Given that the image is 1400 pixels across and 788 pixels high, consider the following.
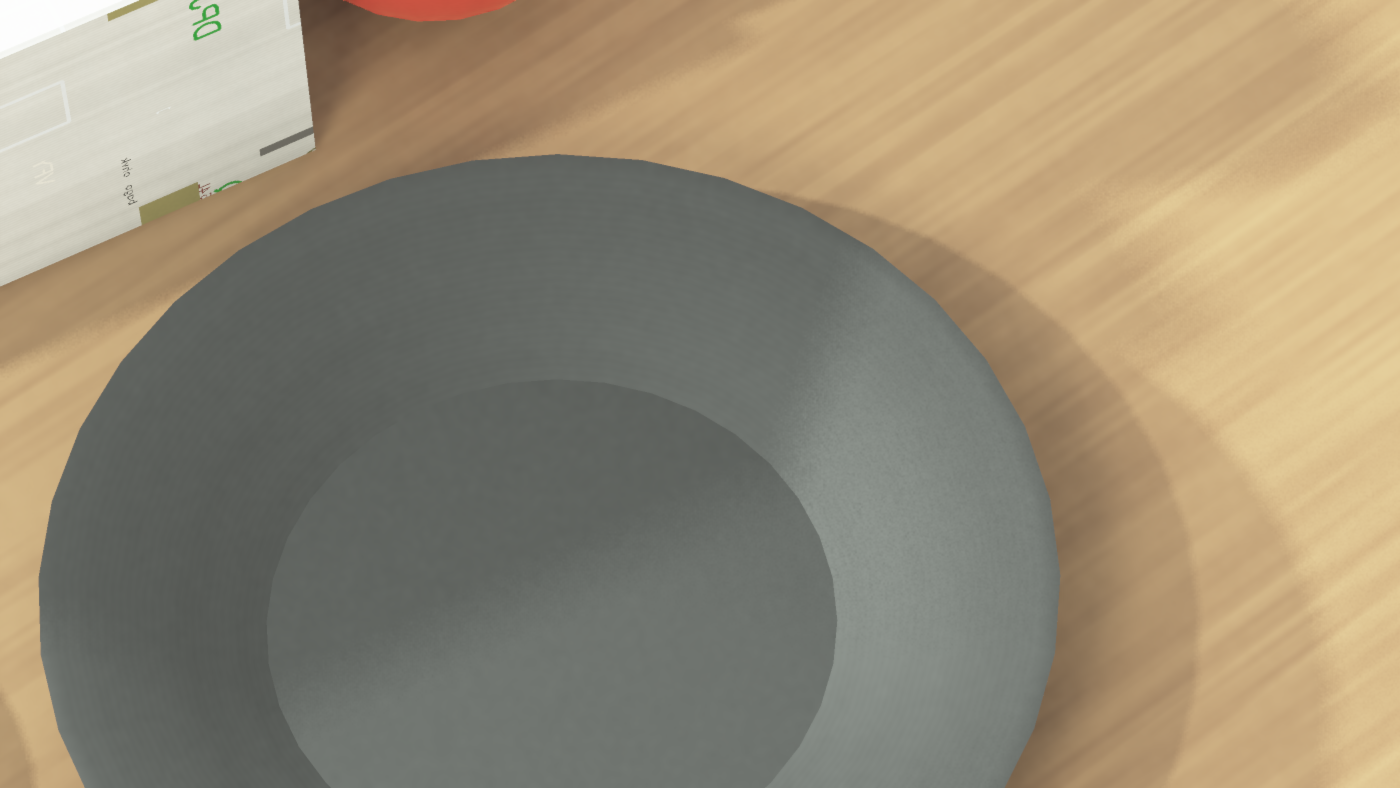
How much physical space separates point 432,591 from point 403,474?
0.96 inches

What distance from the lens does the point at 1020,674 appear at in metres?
1.000

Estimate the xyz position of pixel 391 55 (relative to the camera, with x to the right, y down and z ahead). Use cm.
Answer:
(-5.7, -6.3, 109.2)

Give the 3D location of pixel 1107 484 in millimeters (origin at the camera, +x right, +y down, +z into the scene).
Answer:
(72, 16, 1041)

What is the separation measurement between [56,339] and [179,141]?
42 millimetres

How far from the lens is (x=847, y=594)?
1.024m

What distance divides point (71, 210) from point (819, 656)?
159 mm

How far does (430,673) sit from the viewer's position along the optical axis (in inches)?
40.07

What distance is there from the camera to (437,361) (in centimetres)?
104.8

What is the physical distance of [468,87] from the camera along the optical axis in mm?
1088

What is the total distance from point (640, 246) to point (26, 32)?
0.118 meters

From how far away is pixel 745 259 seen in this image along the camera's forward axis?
1.049m

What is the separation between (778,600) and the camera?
3.362 ft

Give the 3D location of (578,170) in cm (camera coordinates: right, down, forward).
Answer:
(-2.2, -4.0, 105.5)

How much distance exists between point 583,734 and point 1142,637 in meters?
0.099

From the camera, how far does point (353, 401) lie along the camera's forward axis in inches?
41.10

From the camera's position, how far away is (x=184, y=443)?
103.2 centimetres

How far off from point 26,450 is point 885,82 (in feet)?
0.566
